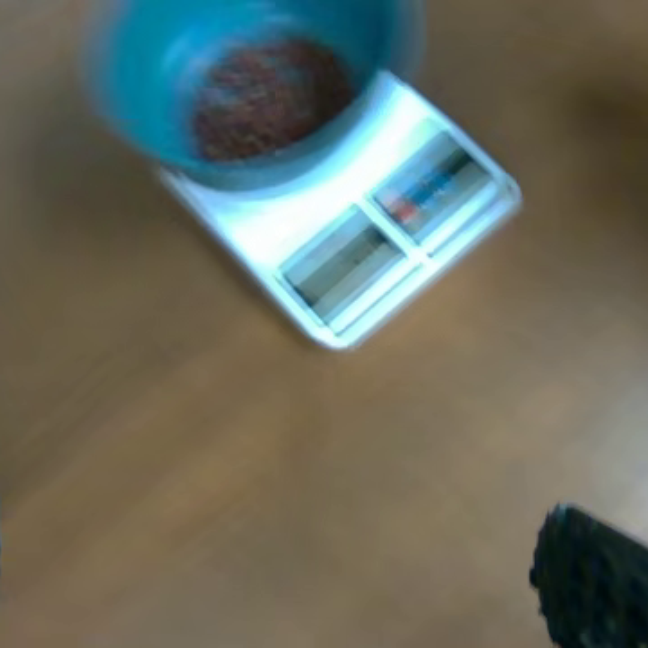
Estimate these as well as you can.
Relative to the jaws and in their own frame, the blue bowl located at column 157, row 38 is 0.073 m to the left, 0.073 m up and 0.327 m forward.
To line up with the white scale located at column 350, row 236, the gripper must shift right.
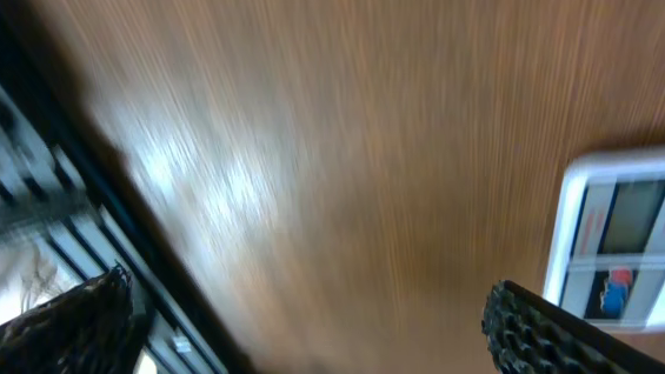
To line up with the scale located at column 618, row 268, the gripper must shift right.
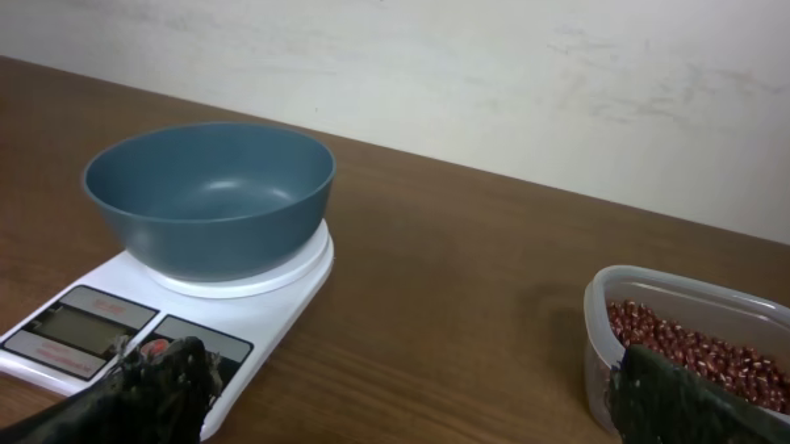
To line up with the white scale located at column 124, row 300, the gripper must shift left.
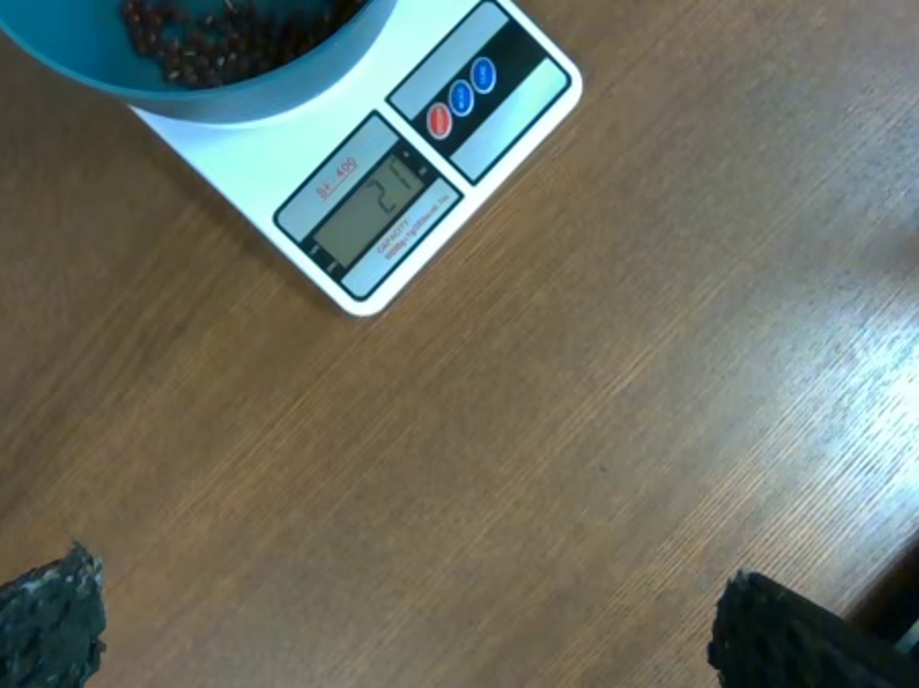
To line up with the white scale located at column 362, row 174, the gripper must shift left.
